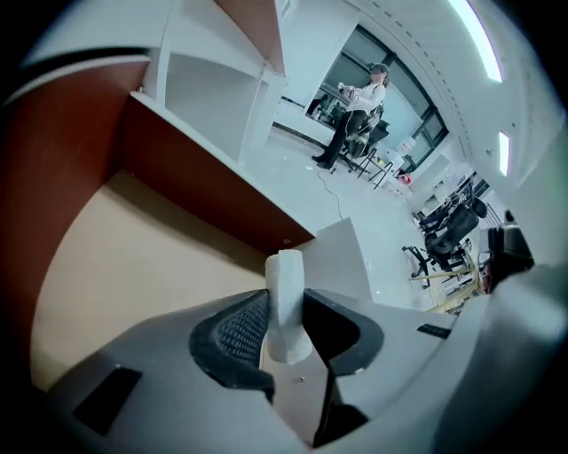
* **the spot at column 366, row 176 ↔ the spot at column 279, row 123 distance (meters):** 2.27
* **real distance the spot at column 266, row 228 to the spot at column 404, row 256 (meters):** 2.11
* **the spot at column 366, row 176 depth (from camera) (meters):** 2.76
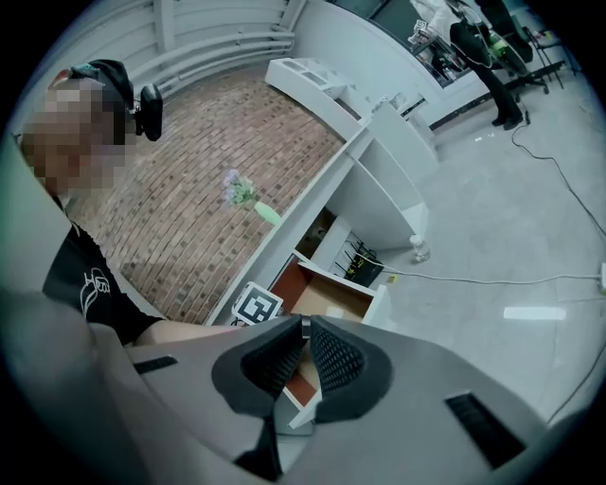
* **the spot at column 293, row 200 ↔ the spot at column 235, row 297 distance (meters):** 0.94
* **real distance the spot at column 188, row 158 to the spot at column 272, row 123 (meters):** 0.82
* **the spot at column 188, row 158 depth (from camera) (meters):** 0.84
